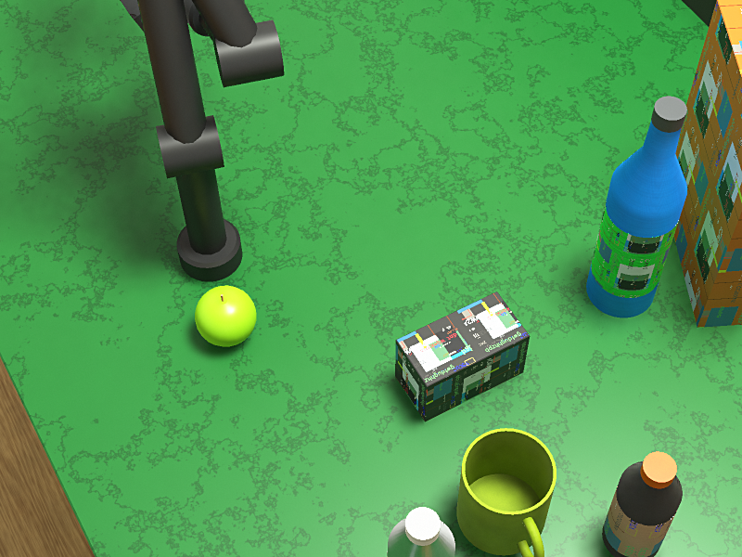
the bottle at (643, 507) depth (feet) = 3.8
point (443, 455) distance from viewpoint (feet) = 4.3
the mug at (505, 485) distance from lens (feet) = 4.2
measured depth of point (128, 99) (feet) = 5.2
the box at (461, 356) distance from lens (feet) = 4.2
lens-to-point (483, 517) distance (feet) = 3.9
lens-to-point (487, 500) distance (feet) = 4.2
